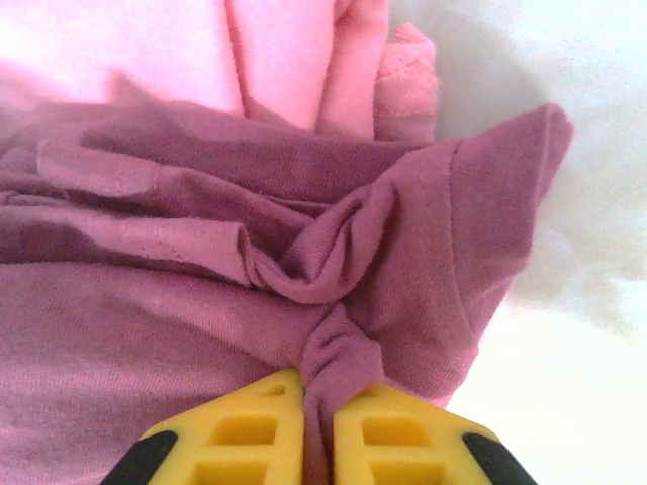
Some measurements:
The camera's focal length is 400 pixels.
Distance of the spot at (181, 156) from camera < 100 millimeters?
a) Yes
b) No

a

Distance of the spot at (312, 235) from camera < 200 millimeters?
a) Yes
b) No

a

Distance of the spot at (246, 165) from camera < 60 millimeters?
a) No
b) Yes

a

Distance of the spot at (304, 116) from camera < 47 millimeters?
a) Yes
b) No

b

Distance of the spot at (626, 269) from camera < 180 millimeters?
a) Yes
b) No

a

